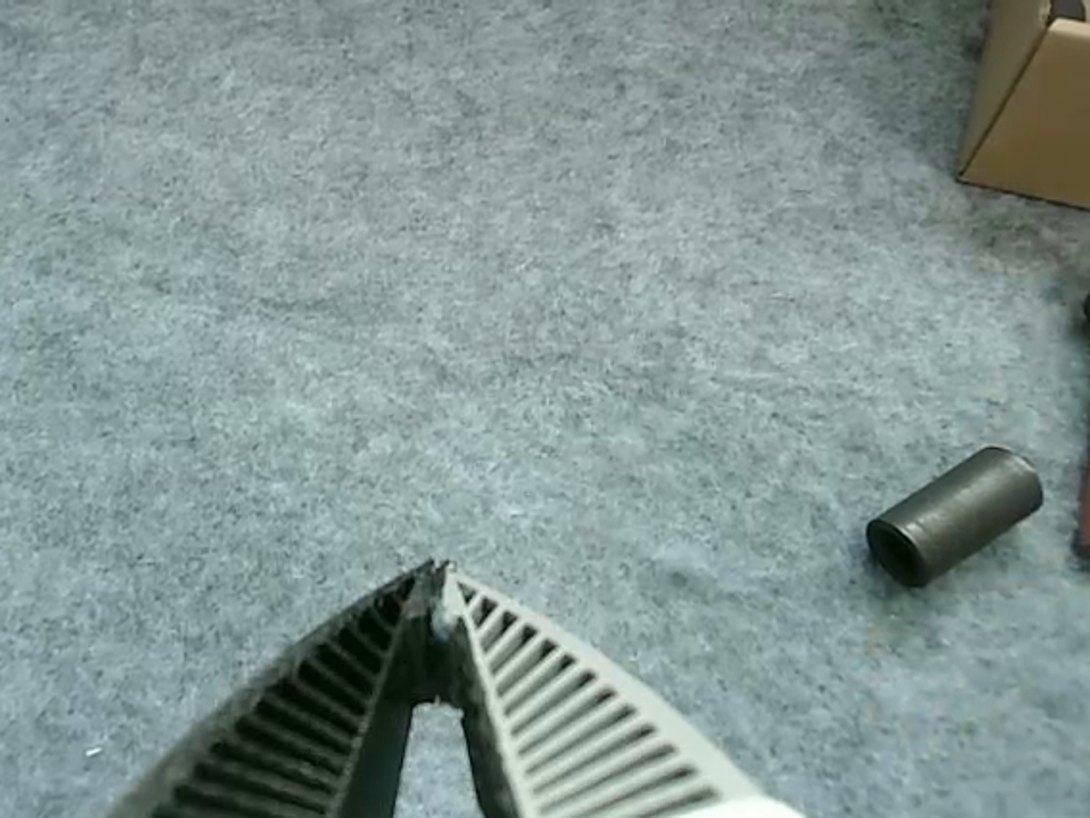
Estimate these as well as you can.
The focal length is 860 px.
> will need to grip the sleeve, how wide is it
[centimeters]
1.7 cm.
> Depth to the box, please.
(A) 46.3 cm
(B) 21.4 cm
(B)
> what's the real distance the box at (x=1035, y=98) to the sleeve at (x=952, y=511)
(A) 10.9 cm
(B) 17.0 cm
(A)
